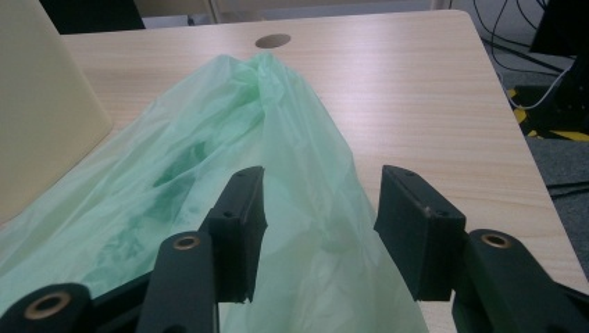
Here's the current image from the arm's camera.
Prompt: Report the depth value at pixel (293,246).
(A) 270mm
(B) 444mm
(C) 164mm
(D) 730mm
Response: C

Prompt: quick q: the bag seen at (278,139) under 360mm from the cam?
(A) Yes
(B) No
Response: A

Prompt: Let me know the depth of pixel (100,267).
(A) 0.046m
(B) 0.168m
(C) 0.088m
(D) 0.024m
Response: B

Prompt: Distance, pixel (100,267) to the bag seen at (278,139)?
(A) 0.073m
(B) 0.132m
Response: B

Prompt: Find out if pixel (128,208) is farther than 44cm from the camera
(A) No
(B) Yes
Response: A

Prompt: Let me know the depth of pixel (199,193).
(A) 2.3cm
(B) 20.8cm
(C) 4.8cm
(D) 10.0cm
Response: B

